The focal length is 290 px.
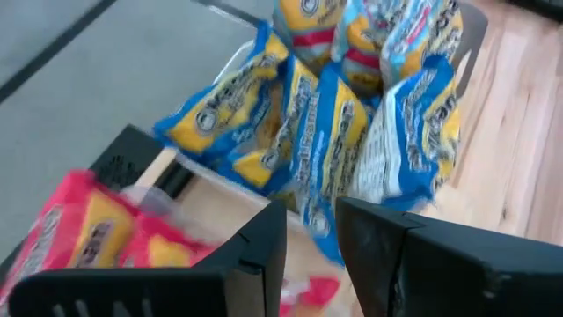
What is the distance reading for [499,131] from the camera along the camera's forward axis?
1.081ft

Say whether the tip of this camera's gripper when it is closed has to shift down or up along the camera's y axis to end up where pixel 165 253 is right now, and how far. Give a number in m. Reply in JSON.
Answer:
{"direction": "down", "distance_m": 0.034}

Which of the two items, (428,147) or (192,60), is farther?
(192,60)

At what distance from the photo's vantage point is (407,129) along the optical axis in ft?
0.60

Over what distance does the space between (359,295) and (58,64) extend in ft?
5.67

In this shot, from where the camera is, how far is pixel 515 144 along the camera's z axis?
323 mm

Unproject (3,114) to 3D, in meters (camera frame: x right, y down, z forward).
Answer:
(-1.213, -0.205, 1.220)

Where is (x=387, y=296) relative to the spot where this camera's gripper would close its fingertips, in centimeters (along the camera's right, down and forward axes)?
(1.3, 1.2, -4.5)

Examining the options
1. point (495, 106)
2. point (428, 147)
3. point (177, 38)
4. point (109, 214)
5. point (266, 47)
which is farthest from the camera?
point (177, 38)

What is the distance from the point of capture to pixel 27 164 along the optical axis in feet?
3.73

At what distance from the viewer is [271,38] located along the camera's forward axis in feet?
0.78

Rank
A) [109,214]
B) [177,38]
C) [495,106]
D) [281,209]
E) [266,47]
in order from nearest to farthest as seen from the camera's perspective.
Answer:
[281,209], [109,214], [266,47], [495,106], [177,38]

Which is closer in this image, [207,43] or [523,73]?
[523,73]

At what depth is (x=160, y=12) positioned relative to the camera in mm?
1474

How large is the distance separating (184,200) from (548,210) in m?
0.38

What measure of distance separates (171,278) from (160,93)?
139.7 centimetres

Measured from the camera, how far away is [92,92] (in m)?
1.27

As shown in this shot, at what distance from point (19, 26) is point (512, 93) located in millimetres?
2007

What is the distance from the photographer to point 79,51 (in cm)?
136.1

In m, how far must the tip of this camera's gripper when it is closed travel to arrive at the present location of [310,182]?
0.10

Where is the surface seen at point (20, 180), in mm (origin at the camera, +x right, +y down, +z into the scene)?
(-1040, 74, 1110)

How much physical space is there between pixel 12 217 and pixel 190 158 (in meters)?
1.27

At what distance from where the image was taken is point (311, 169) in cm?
20.2

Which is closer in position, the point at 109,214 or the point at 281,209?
the point at 281,209

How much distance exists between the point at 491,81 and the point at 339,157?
292 millimetres

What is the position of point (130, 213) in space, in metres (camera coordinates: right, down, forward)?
(-0.094, 0.032, 0.173)

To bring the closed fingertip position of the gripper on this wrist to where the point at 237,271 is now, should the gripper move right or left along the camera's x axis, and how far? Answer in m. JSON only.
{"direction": "left", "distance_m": 0.016}
